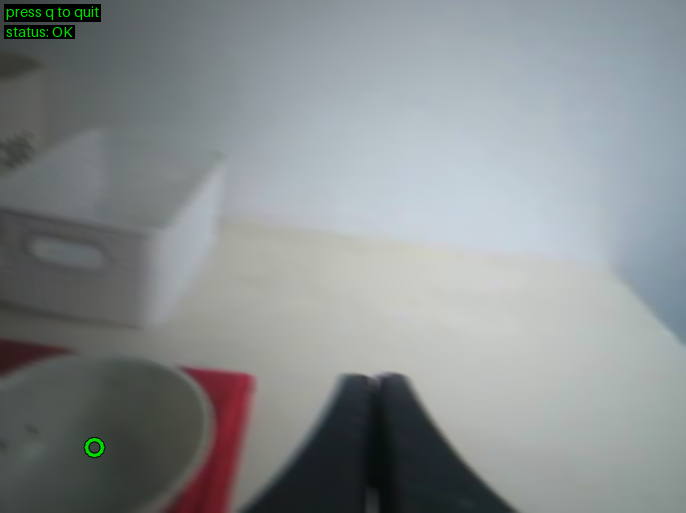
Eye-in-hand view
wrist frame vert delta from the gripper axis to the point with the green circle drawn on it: 6.1 inches down
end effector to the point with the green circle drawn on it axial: 7.2 inches
